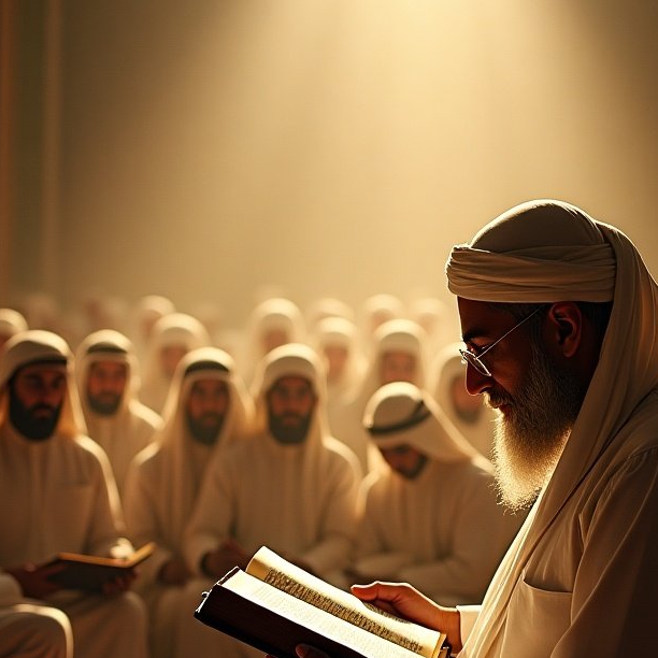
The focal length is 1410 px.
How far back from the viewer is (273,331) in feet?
34.8

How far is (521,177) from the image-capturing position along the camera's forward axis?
15.0 metres

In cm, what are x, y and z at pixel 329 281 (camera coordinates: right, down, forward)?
(1, -51, 1525)

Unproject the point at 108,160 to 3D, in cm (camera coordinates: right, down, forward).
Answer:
(-232, -176, 1500)

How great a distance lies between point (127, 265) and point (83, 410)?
7162 millimetres

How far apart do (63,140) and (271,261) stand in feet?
8.18

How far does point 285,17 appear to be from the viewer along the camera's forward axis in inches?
613

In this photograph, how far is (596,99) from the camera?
1479 cm

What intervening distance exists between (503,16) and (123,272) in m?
4.88

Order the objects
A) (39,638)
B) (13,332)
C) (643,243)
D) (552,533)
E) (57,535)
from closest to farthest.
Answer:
(552,533)
(39,638)
(57,535)
(13,332)
(643,243)

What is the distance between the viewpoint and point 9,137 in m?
14.3

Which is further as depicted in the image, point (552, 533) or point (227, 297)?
point (227, 297)

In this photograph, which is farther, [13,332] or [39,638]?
[13,332]

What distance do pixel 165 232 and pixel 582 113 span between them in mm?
4570

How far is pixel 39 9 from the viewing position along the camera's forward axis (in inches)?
577

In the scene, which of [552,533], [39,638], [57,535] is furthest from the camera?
[57,535]

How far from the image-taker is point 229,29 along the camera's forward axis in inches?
608

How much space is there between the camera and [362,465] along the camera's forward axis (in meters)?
8.81

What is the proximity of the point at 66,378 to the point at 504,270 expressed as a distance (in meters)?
3.63

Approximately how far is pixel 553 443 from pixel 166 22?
13.3 m

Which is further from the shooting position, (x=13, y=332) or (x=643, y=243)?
(x=643, y=243)

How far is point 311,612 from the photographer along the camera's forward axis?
246 cm

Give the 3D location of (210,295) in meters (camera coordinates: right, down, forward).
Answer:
(-1.26, -0.36, 15.12)
